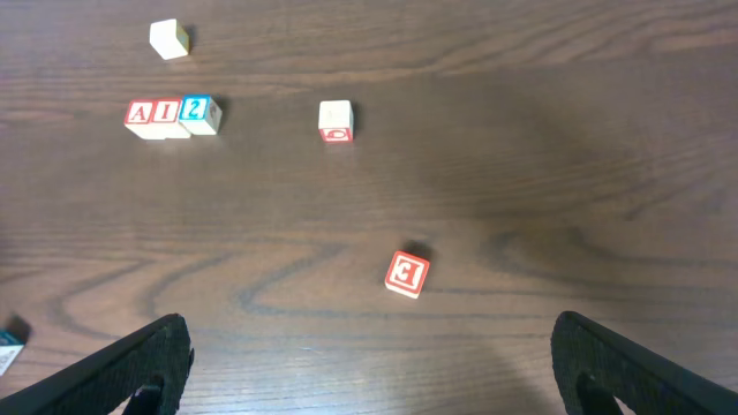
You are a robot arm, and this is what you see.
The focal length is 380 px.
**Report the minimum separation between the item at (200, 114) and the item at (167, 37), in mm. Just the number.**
90

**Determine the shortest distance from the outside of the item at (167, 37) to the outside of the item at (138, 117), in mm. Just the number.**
79

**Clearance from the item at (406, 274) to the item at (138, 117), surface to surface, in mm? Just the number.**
285

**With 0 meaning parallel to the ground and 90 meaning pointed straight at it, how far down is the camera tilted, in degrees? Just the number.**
71

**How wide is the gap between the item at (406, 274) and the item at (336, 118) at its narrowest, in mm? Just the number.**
129

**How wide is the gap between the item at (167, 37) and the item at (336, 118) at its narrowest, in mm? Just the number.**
199

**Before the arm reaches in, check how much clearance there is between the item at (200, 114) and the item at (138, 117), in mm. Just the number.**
32

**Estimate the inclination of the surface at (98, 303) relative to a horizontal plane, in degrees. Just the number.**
0

